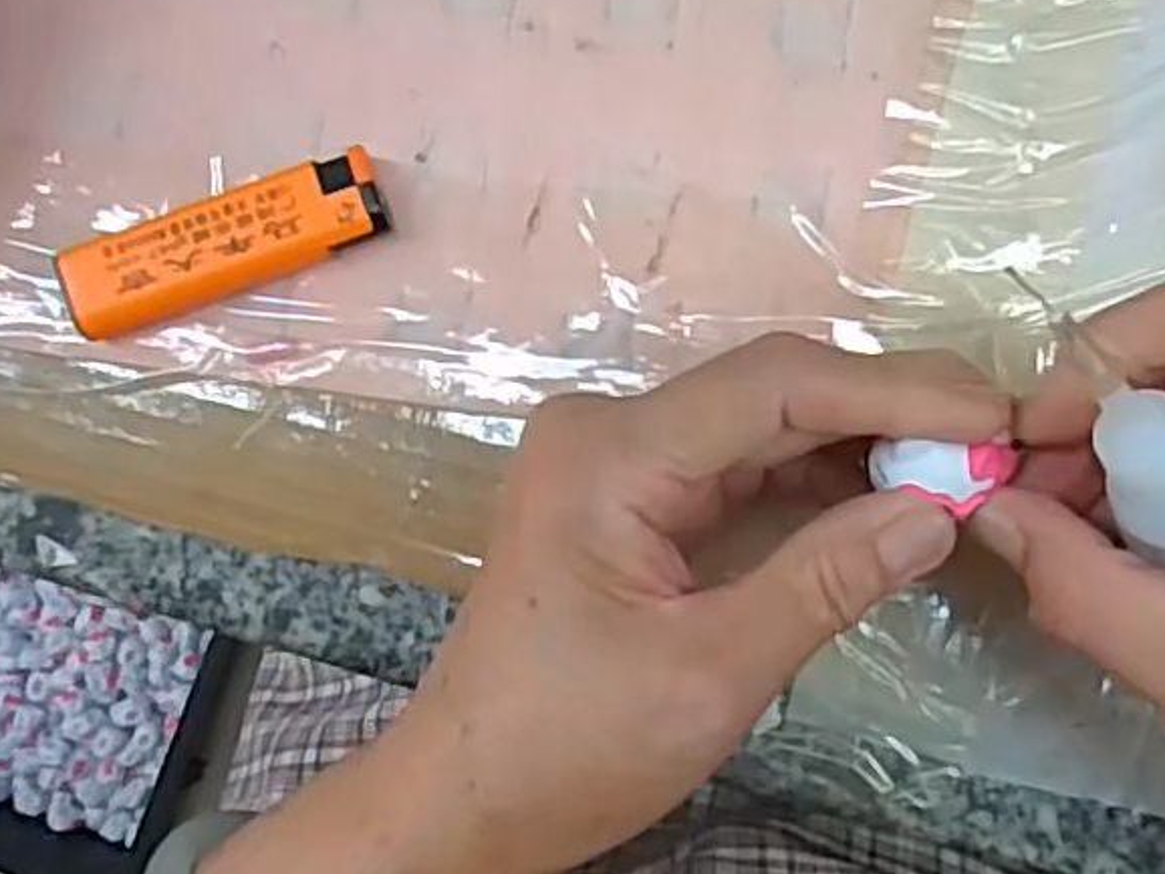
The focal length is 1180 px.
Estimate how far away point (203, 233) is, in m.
0.288
